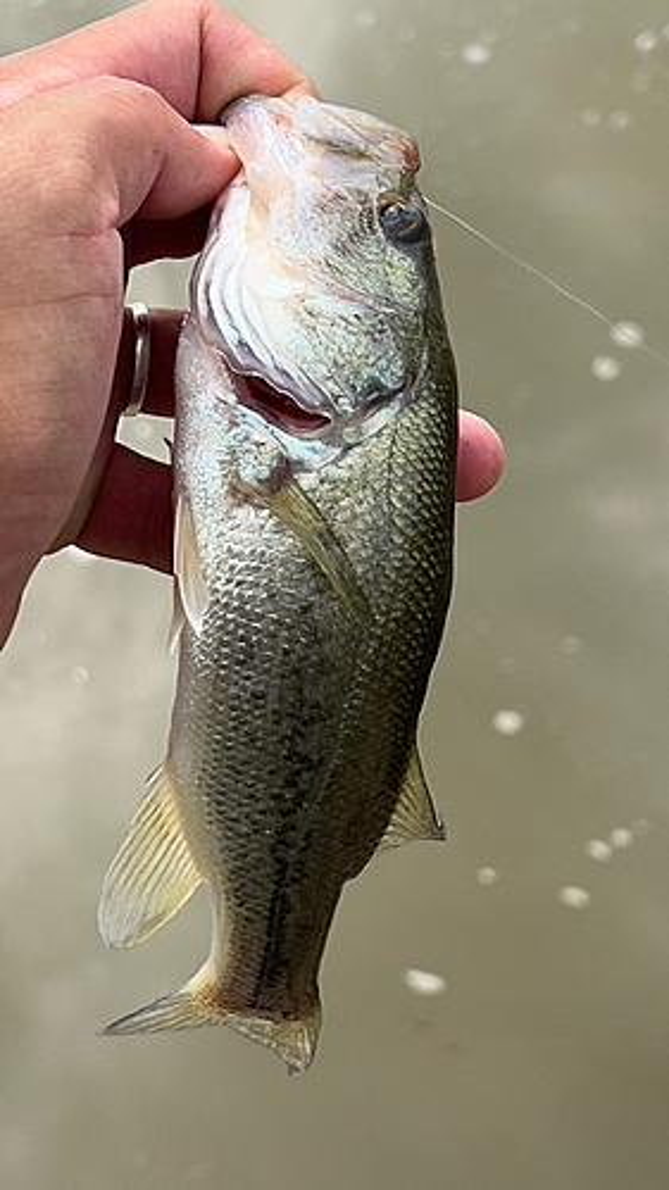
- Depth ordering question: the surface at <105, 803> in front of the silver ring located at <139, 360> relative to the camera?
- Nope.
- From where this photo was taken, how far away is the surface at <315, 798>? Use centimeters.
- 27.0 centimeters.
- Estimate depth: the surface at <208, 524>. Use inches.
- 10.2 inches.
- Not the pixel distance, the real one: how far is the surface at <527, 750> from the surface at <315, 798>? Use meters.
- 0.155 meters.
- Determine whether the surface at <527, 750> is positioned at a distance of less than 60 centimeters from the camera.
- Yep.
